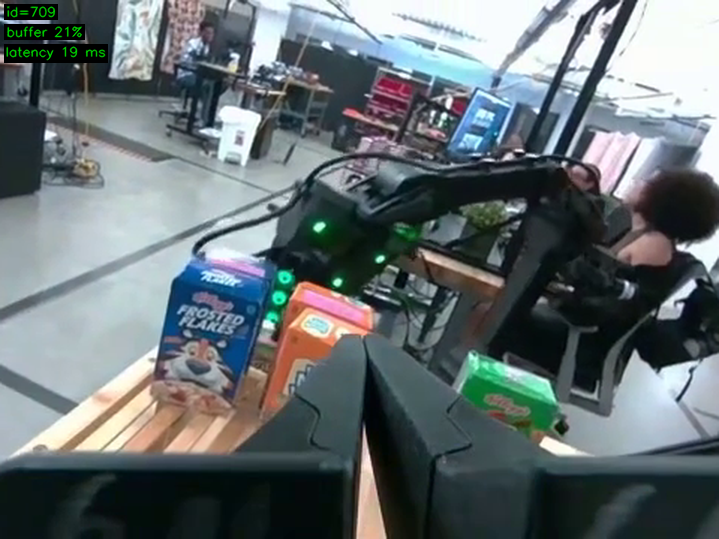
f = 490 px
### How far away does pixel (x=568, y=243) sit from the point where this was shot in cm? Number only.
61

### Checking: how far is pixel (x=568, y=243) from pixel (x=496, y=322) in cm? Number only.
14

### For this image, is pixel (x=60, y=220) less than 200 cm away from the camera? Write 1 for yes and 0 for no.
0

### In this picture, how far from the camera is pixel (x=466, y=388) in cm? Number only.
39

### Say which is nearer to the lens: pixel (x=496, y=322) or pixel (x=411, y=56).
pixel (x=496, y=322)

